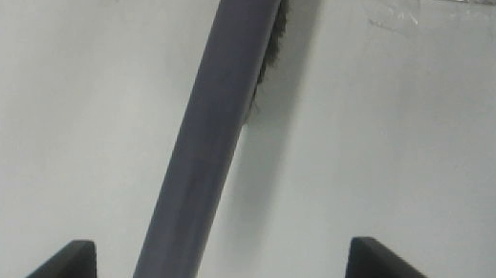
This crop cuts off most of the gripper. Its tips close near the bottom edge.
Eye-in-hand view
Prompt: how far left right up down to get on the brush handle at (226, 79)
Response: Right: 5 millimeters; up: 25 millimeters.

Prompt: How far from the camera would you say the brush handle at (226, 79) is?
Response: 214 millimeters.

